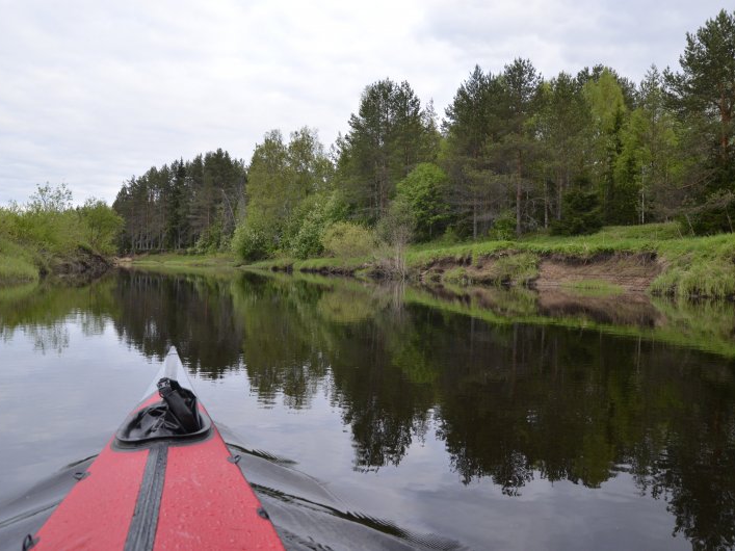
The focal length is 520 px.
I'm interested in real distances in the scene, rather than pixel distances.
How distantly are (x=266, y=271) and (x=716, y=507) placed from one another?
5573 centimetres

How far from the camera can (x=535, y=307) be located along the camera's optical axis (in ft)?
74.0

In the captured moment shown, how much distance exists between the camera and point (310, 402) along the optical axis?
335 inches

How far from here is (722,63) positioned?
91.0ft

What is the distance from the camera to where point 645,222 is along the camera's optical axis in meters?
42.1

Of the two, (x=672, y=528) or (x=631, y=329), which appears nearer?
(x=672, y=528)

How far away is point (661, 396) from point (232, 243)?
62.3 meters

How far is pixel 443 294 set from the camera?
29453 millimetres

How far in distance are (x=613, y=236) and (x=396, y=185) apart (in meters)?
21.0

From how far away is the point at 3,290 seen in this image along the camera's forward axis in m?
28.1

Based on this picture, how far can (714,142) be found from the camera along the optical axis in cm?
2817

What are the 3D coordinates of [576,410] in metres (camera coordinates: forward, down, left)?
(8.10, 2.05, -3.18)

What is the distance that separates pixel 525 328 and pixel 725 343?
506 cm

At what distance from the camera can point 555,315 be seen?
19489 millimetres

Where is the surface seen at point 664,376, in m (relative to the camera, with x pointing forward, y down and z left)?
(10.20, 1.94, -5.67)

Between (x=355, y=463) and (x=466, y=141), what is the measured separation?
40.1 m

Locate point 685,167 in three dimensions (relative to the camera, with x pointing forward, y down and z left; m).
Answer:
(29.47, -5.93, -17.51)

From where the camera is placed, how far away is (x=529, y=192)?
146 ft

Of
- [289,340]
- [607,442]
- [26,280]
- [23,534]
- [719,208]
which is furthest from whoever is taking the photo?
[26,280]

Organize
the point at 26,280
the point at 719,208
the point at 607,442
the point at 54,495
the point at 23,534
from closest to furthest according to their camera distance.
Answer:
the point at 23,534 < the point at 54,495 < the point at 607,442 < the point at 719,208 < the point at 26,280

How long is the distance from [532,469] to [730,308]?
1983 centimetres

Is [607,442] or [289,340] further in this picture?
[289,340]

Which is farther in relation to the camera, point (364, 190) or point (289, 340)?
point (364, 190)
